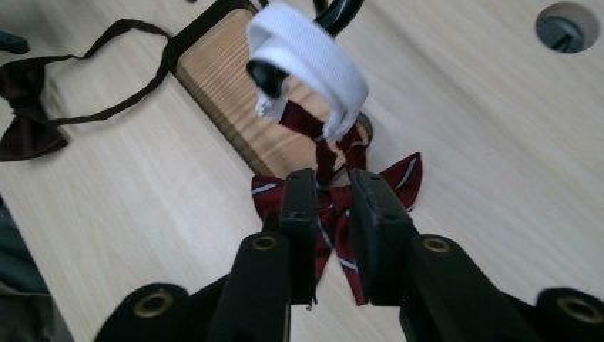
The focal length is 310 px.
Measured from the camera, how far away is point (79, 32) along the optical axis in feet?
1.133

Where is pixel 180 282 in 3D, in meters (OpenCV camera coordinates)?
(-0.109, 0.101, 0.277)

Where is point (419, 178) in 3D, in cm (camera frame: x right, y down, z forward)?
(8.8, 0.6, 23.1)

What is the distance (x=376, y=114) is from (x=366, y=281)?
0.718 ft

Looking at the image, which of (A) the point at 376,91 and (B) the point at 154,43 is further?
(B) the point at 154,43

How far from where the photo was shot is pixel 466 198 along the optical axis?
0.831 ft

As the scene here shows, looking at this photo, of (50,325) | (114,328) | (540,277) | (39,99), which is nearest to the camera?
(114,328)

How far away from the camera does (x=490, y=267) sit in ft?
0.794

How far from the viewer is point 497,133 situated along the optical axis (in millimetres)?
258

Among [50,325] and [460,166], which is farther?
[50,325]

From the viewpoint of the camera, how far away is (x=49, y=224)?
30.7 centimetres

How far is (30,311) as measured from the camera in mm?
360

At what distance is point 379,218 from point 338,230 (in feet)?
0.594

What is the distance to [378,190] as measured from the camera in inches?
3.53

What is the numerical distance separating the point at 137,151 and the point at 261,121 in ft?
0.432

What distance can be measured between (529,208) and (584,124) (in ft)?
0.271

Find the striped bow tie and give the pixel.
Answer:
(335, 210)

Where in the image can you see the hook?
[341, 12]

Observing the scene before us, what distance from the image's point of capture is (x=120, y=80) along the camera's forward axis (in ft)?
1.066
